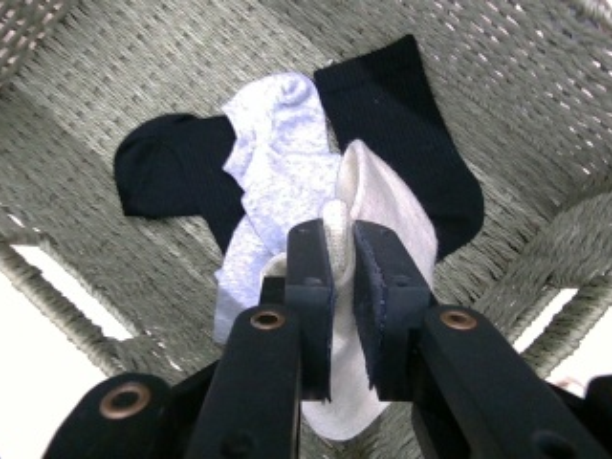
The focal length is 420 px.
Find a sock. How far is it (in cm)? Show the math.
Location: (373, 87)
Opposite edges: (361, 57), (448, 253)
Size in the image = sqrt((448 - 361)^2 + (253 - 57)^2) = 214 px
Actual size ≈ 14.6 cm
Depth = focal length * actual size / size in the image = 420 * 14.6 / 214 = 28.7 cm
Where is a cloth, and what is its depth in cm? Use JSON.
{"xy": [280, 165], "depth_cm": 27.5}
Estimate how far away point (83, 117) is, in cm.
31.2
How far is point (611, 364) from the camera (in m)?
0.275
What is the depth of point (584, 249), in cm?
20.7
